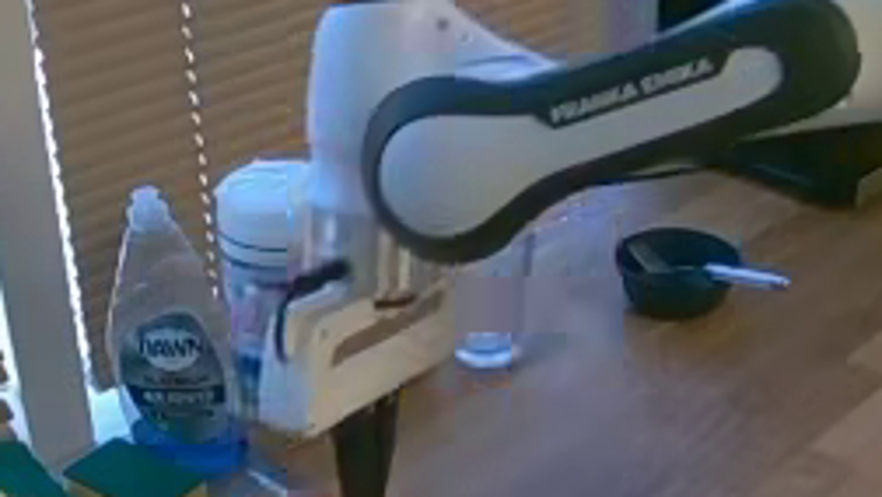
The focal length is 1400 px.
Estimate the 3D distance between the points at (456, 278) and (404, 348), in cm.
7.1
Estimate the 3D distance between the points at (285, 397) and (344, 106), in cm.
17.6
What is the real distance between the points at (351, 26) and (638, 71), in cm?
19.8
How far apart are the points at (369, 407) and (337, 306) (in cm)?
9.9
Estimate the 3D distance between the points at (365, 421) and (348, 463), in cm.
3.9
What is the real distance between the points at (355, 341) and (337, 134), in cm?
13.0
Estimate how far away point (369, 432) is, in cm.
92.7
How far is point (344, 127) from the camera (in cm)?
83.2
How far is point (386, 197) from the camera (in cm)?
74.4
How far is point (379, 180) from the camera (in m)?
0.75
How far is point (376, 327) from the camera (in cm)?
89.6
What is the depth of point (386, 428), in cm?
94.8
